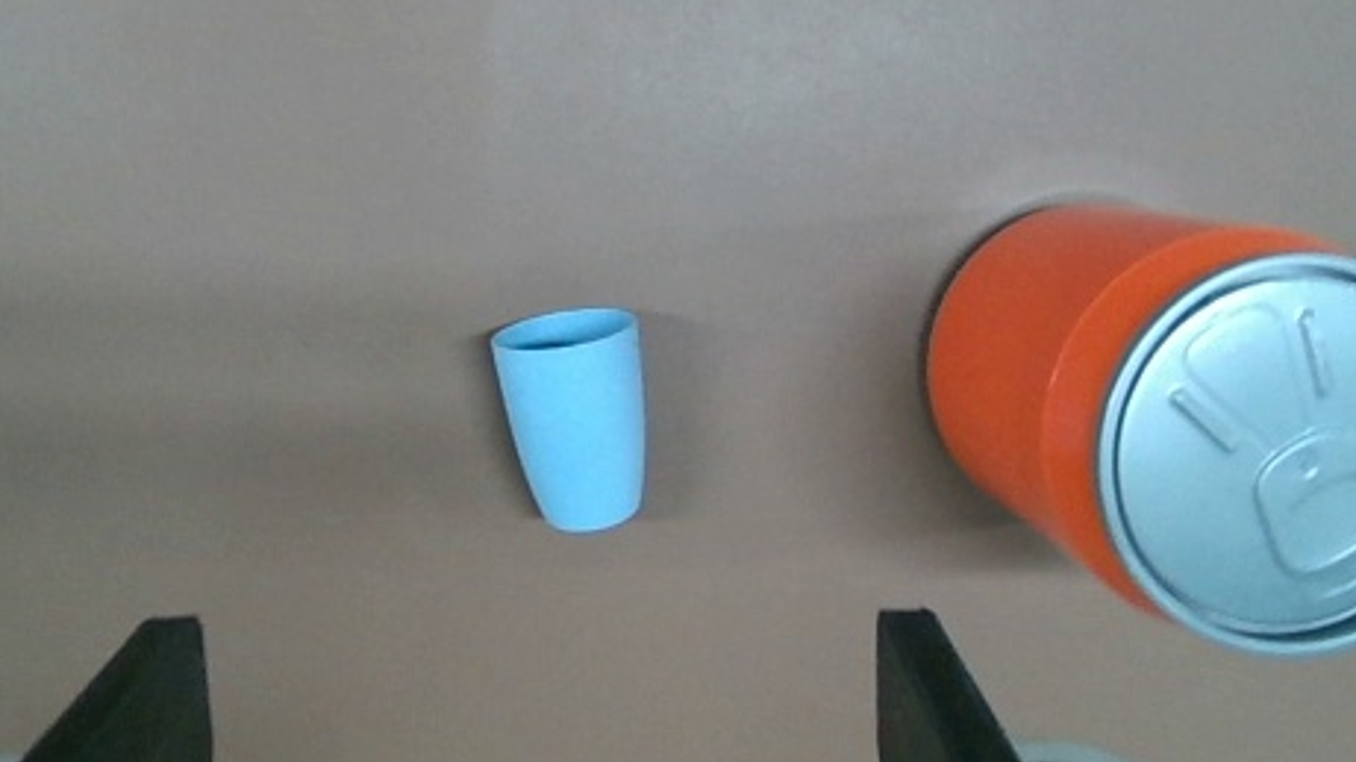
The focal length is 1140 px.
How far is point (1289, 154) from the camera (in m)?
0.64
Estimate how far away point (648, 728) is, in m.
0.66
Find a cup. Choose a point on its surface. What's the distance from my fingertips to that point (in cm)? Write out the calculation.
Where the fingertips would meet: at (544, 630), depth ≈ 16.4 cm
Cup: at (569, 372), depth ≈ 57.9 cm
Ahead = object depth - fingertip depth = 57.9 - 16.4 = 41.5 cm
Right of the fingertips ≈ -1.5 cm
Down from the fingertips ≈ 1.9 cm
Straight-line distance = √(ahead² + right² + down²) = √(41.5² + (-1.5)² + 1.9²) = 41.6 cm
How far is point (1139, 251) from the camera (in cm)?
48.8
